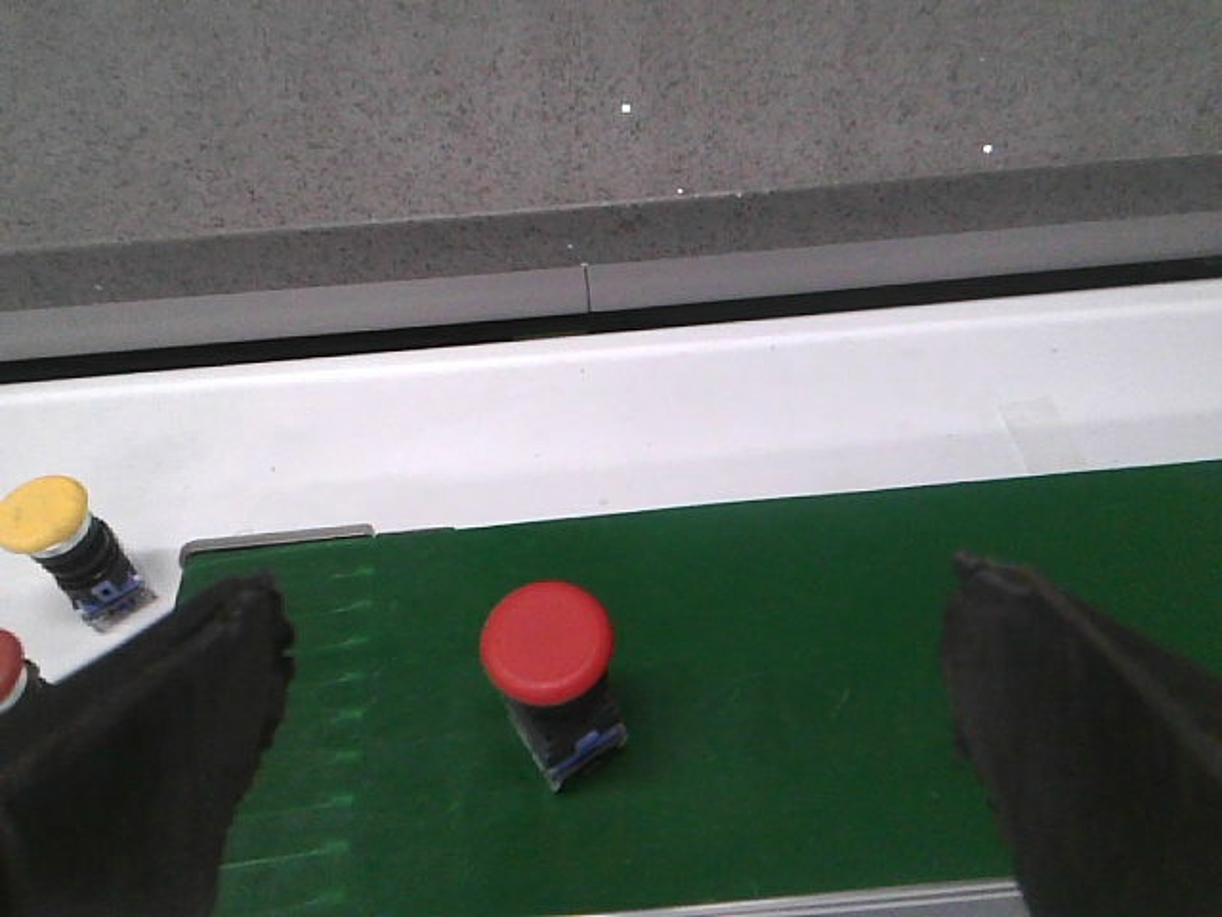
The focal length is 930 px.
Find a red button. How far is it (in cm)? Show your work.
Location: (548, 639)
Endpoints: (482, 643), (611, 643)
Size in the image = 611 - 482 = 129 px
Real size ~ 3.8 cm
Distance from the camera = focal length * real size / size in the image = 930 * 3.8 / 129 = 27.4 cm
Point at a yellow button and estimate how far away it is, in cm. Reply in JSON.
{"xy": [44, 511], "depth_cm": 38.9}
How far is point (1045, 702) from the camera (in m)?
0.083
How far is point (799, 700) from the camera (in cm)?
33.0
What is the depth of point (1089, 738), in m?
0.077
